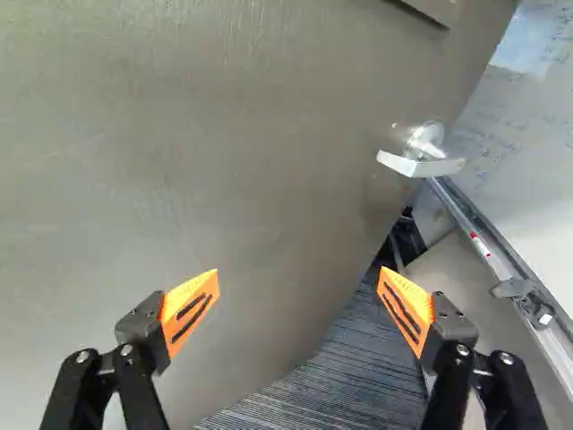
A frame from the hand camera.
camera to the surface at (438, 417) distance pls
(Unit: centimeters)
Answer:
7.7 cm
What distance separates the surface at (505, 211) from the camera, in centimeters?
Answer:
77.8 cm
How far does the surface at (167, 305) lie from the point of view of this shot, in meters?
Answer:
0.128 m
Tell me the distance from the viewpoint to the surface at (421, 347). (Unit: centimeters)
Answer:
12.3 cm
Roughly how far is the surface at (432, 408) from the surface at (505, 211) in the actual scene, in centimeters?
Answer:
101.7 cm
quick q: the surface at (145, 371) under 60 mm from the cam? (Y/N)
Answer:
N
